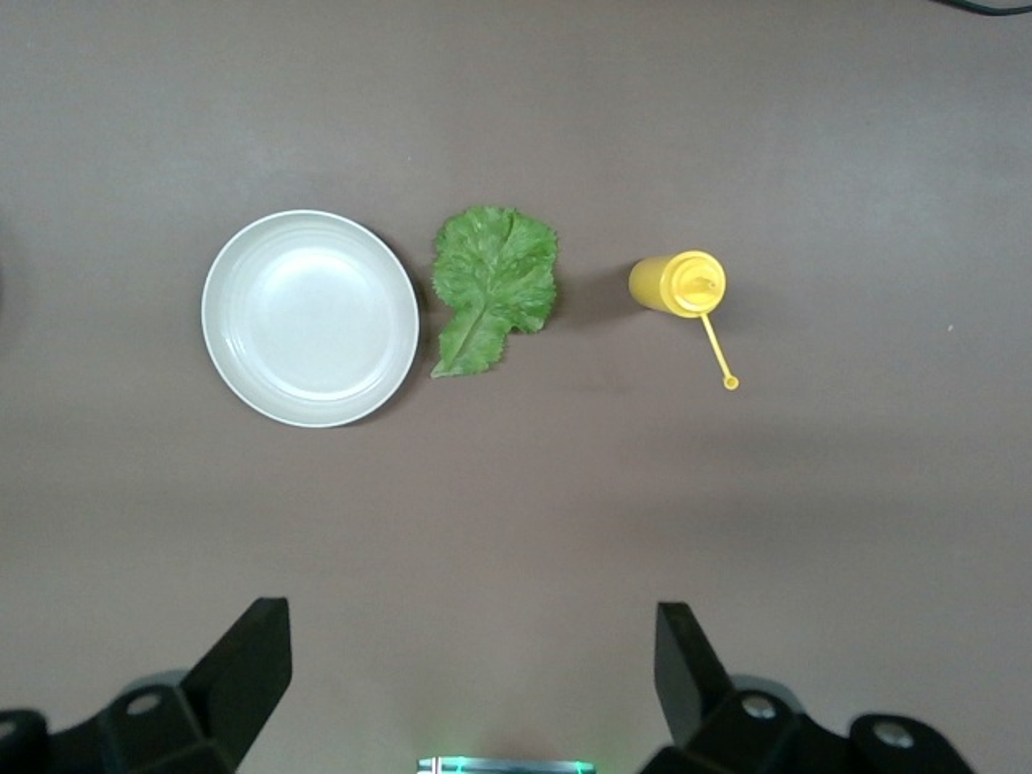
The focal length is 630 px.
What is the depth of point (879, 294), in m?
0.58
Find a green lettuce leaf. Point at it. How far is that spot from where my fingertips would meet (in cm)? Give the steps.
Where the fingertips would meet: at (478, 616), depth: about 16.4 cm
Green lettuce leaf: at (495, 253), depth: about 56.2 cm
Forward = object depth - fingertip depth = 56.2 - 16.4 = 39.8 cm
Right of the fingertips: about -1.1 cm
Down from the fingertips: about -18.2 cm
Total distance = sqrt(forward^2 + right^2 + down^2) = sqrt(39.8^2 + (-1.1)^2 + (-18.2)^2) = 43.8 cm
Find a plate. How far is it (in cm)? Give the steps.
Pixel: (310, 310)
Opposite edges: (202, 318), (418, 318)
Span in the image = 418 - 202 = 216 px
Physical span: about 20.3 cm
Distance = focal length * physical span / span in the image = 630 * 20.3 / 216 = 59.2 cm
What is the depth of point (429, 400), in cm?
60.9
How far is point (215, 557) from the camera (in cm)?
64.0
